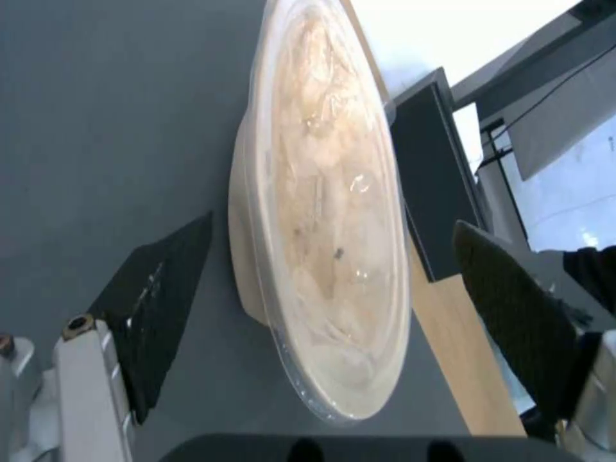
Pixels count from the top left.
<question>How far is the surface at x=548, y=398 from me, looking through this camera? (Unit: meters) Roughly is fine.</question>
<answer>0.08 m.</answer>
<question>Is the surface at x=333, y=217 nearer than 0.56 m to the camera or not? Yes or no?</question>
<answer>Yes.</answer>
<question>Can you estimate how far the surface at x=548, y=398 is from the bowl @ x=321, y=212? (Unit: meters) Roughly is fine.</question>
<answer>0.16 m.</answer>
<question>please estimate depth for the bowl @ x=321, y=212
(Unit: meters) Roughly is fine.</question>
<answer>0.23 m.</answer>
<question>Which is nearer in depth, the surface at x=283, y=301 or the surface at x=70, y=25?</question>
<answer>The surface at x=283, y=301.</answer>
